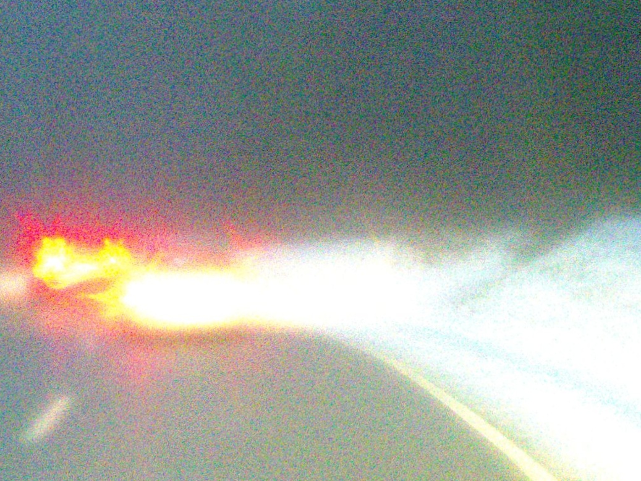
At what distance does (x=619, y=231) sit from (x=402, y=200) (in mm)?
16361

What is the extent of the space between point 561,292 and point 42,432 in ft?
47.7

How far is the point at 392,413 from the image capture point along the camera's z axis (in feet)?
53.3

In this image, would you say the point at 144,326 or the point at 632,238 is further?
the point at 632,238

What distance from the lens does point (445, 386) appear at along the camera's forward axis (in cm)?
1965

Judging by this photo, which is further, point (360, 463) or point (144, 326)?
point (144, 326)

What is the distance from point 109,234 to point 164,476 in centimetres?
3274

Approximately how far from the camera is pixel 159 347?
2731cm

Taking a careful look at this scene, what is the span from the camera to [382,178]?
1914 inches

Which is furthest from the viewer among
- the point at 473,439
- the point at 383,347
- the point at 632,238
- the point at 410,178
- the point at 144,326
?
the point at 410,178

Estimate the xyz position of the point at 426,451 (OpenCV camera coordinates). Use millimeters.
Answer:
(690, 1366, 13825)

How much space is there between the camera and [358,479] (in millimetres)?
12342

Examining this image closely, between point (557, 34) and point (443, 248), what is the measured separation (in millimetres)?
9240

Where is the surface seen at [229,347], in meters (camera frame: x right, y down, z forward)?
(-1.17, 1.37, 27.25)

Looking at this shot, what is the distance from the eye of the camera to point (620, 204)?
33.1 metres

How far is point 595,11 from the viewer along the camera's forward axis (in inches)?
1369

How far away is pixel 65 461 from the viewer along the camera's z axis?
13.6 m

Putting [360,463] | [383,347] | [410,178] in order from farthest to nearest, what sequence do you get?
[410,178] > [383,347] > [360,463]

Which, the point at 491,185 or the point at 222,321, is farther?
the point at 491,185

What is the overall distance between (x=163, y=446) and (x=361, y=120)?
1550 inches

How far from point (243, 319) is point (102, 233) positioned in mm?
18174

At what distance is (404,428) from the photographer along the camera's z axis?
15129 millimetres

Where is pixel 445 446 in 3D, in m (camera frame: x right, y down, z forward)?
(0.82, 1.35, 13.97)
